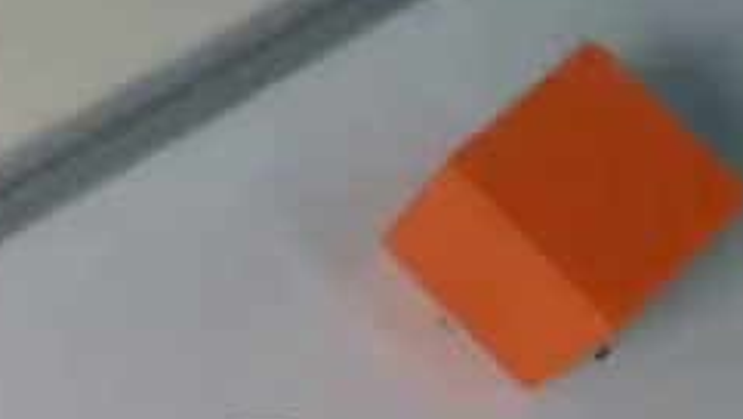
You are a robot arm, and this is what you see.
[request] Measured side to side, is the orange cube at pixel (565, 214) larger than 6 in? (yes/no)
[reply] no
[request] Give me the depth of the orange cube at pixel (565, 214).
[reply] 39.3 cm
